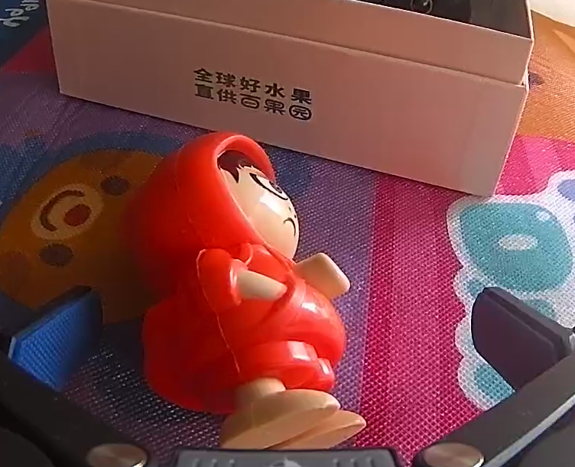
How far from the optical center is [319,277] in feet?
0.42

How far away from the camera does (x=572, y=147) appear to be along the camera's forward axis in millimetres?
240

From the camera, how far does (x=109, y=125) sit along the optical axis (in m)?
0.23

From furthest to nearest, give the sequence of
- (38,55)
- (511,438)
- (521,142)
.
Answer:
(38,55) → (521,142) → (511,438)

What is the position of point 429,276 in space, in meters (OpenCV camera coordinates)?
(0.047, 0.015, 0.186)

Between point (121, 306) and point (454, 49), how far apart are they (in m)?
0.14

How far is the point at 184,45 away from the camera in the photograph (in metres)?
0.21

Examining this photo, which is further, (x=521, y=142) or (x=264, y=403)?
(x=521, y=142)

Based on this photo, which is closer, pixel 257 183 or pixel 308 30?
pixel 257 183

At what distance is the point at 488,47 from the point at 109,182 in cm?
14.6

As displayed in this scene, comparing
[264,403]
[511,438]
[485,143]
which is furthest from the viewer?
[485,143]

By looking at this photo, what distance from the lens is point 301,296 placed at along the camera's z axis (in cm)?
12.1

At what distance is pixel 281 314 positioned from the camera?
0.12 m

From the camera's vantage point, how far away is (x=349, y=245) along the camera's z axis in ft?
0.64

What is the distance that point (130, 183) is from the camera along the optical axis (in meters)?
0.21

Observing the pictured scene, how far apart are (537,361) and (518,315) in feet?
0.04

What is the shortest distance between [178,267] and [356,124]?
100mm

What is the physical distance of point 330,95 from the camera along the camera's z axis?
0.20m

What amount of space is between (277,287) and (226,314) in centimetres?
1.2

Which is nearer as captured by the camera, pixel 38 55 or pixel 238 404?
pixel 238 404

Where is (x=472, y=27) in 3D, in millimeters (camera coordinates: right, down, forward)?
(62, -66, 172)

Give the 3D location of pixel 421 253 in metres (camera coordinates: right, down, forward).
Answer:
(0.046, 0.007, 0.193)

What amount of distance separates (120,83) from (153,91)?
0.055 ft
